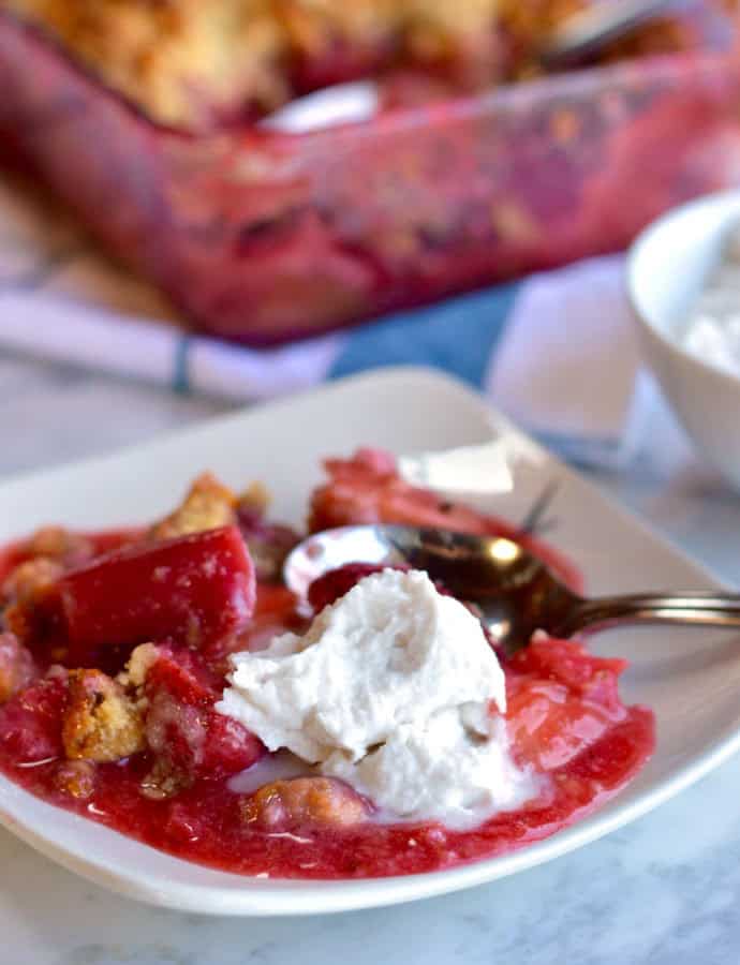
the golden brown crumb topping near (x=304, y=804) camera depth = 39 centimeters
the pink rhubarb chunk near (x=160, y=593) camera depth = 42 centimeters
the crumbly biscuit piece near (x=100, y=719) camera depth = 41 centimeters
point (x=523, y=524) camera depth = 50 centimeters
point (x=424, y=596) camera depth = 41 centimeters
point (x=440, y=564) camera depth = 46 centimeters
